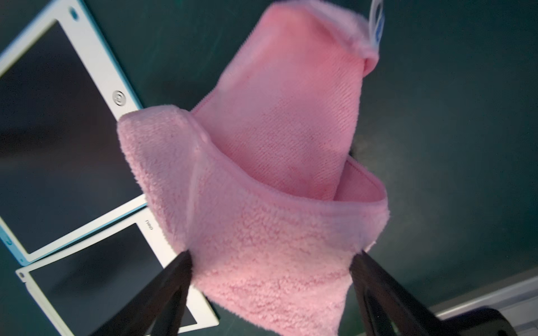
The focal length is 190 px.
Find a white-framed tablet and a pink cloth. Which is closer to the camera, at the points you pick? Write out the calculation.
White-framed tablet: pixel (83, 282), depth ≈ 23.4 cm
Pink cloth: pixel (260, 194), depth ≈ 8.9 cm
Comparison: 8.9 < 23.4
Closer to the camera: pink cloth
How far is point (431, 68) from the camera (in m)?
0.132
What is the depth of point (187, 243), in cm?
9.4
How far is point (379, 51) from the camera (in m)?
0.134
